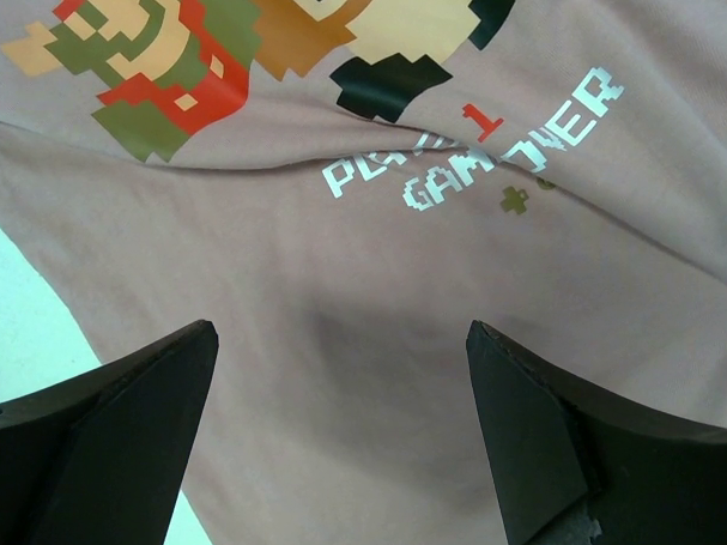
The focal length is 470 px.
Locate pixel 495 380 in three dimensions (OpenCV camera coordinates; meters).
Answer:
(0.034, 0.028, 0.119)

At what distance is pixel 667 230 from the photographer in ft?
0.517

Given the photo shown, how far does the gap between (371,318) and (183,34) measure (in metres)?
0.138

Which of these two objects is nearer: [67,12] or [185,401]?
[185,401]

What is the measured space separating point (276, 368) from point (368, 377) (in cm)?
4.5

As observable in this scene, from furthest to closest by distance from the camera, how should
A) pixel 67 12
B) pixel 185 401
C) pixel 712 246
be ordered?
pixel 67 12 → pixel 712 246 → pixel 185 401

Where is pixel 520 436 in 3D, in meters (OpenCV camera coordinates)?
(0.034, 0.036, 0.101)

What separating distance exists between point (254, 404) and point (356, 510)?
0.237ft

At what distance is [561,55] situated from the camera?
0.516ft

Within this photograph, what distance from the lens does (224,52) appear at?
178 millimetres

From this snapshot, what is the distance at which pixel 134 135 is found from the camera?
0.177 metres

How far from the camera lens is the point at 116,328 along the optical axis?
0.237m

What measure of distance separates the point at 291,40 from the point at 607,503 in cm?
16.4

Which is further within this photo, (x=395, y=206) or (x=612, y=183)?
(x=395, y=206)

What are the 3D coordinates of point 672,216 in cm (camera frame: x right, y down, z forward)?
(10.4, -1.9, 15.7)

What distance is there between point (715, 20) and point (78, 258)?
27.3cm

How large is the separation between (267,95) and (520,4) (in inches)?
3.68

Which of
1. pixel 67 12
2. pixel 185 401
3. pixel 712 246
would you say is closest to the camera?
pixel 185 401

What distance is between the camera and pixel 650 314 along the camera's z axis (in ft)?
0.557

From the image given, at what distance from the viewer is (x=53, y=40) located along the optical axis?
19.1cm

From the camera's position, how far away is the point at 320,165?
0.189 m

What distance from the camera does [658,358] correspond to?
0.173m

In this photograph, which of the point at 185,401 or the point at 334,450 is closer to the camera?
the point at 185,401
